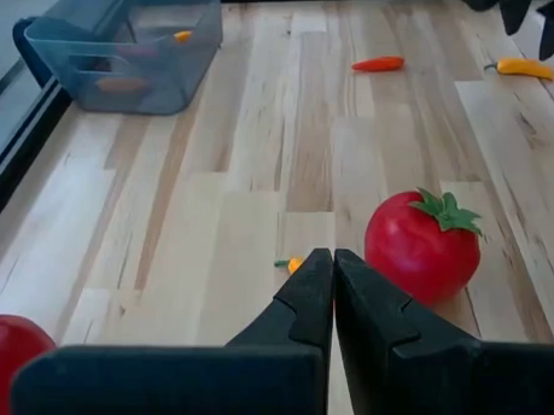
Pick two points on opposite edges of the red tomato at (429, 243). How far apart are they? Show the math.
Physical size: about 6.6 cm
Edges: (379, 206), (472, 275)
Apparent size = sqrt((472 - 379)^2 + (275 - 206)^2) = 116 px
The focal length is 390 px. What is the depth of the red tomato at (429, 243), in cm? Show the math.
Distance from the camera = focal length * physical size / apparent size = 390 * 6.6 / 116 = 22.2 cm
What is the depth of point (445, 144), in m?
0.350
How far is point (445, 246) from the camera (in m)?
0.213
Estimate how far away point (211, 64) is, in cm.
45.0
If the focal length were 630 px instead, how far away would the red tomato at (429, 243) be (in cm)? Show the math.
Distance from the camera = focal length * physical size / apparent size = 630 * 6.6 / 116 = 35.8 cm
